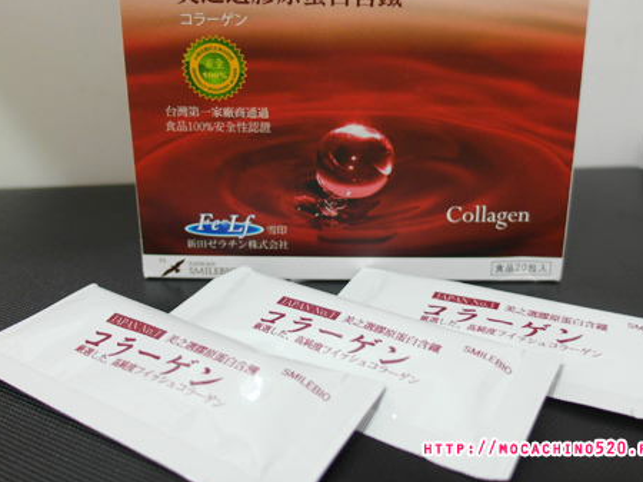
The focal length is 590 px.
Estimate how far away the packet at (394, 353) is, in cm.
16.8
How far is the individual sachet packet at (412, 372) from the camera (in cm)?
16.8
